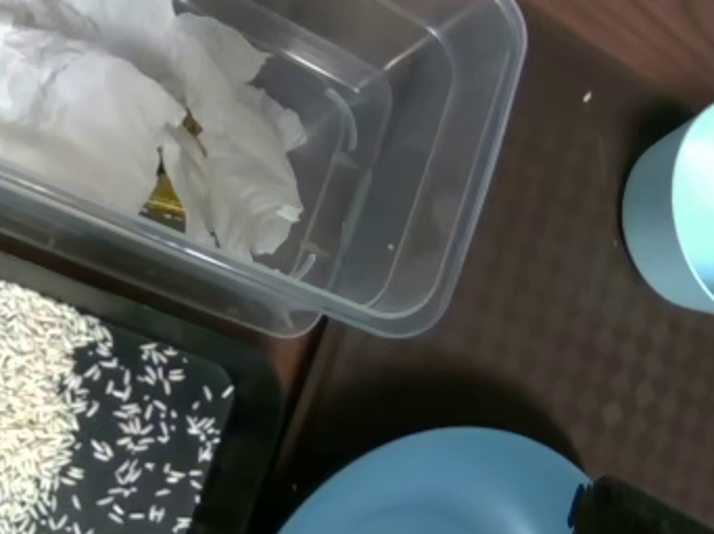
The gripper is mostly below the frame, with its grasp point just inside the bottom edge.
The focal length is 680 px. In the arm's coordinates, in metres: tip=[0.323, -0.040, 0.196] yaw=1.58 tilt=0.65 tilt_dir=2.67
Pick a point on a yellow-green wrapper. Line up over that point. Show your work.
Yellow-green wrapper: pixel (161, 195)
Going straight down, the gripper lands at: (114, 406)
Gap right in the picture ≈ 0.009 m
Gap up in the picture ≈ 0.080 m
Picture right, in the arm's axes = (cos(yaw), sin(yaw)) = (cos(1.58), sin(1.58)) = (-0.009, 1.000)
Picture up, in the arm's axes = (-sin(yaw), cos(yaw)) = (-1.000, -0.009)
Move = gap right × picture right + gap up × picture up = 0.009 × (-0.009, 1.000) + 0.080 × (-1.000, -0.009) = (-0.080, 0.008) m
New position = tip + move = (0.323, -0.040) + (-0.080, 0.008) = (0.243, -0.032) m
Distance to move = √((-0.080)² + 0.008²) = 0.080 m
Lined up to begin with (within 0.02 m)? 0.080 ≥ 0.02, so no
